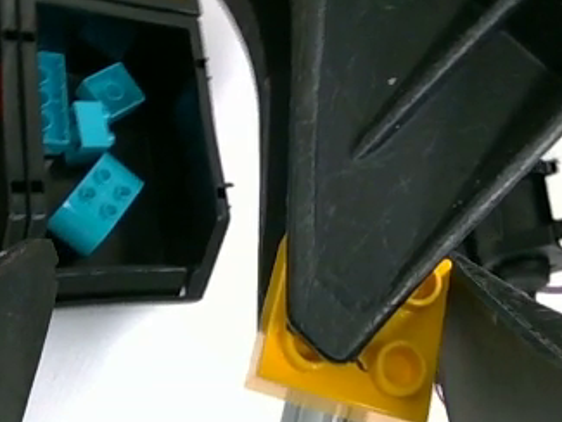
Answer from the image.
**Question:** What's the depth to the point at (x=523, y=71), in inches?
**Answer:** Around 5.3 inches

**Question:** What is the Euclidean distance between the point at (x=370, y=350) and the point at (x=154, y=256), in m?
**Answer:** Around 0.348 metres

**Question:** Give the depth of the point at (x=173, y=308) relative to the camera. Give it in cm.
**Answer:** Around 45.7 centimetres

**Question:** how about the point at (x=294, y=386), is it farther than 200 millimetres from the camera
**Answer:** Nope

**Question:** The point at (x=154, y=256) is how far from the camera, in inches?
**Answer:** Around 18.0 inches

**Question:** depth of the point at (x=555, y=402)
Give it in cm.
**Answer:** Around 8.5 centimetres

